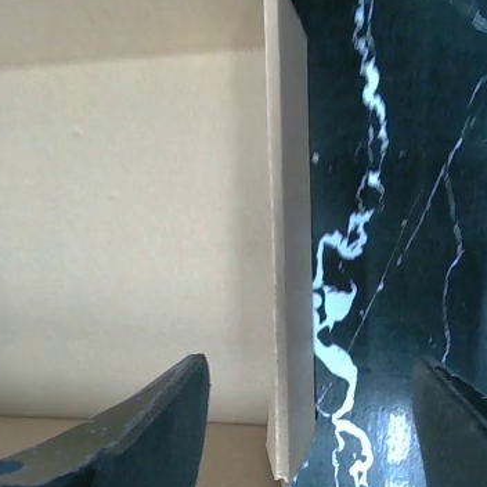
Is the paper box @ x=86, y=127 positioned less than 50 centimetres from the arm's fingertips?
Yep

